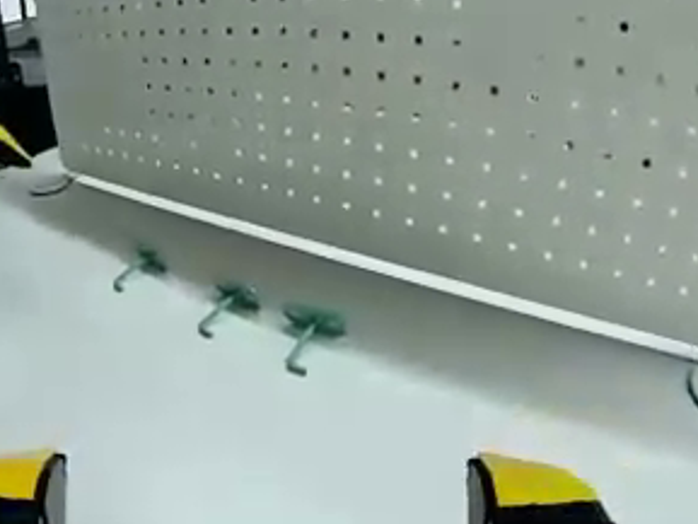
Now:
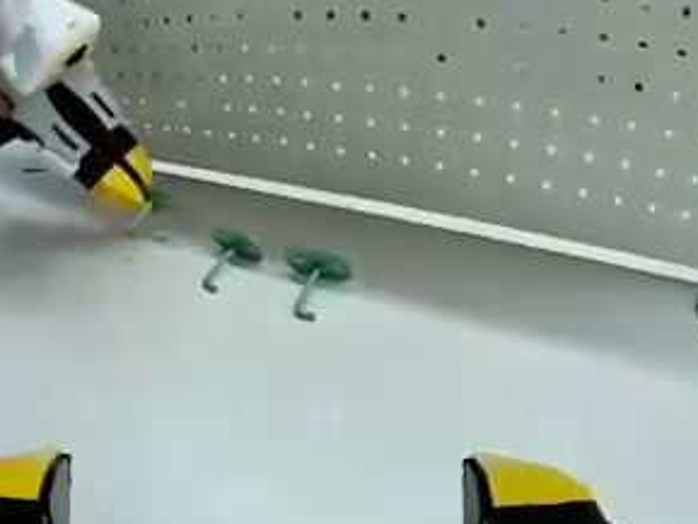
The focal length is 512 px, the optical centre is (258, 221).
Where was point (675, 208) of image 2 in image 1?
[673, 284]
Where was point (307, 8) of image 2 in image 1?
[324, 61]
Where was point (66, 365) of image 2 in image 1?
[56, 397]
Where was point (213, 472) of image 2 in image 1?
[193, 517]
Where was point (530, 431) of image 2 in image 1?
hidden
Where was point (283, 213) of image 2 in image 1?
[284, 265]
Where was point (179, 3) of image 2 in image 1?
[198, 44]
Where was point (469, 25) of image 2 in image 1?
[483, 91]
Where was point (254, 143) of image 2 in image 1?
[261, 191]
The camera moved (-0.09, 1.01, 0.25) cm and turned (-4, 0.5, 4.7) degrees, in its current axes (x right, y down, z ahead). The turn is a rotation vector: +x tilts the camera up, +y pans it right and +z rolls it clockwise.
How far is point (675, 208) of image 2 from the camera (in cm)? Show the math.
Match in image 1: (673, 284)
Lens distortion: too large to triangulate
Depth ≈ 25.2 cm
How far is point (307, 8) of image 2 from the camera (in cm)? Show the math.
Match in image 1: (324, 61)
Lens distortion: too large to triangulate
Depth ≈ 33.6 cm
